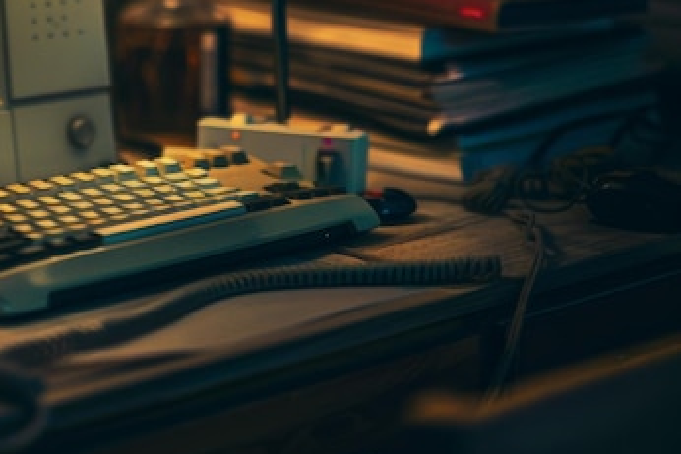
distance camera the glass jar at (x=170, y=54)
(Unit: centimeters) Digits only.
249

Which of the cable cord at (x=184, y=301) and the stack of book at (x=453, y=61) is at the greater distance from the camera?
stack of book

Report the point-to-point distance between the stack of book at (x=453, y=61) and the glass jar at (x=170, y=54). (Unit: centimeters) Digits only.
26

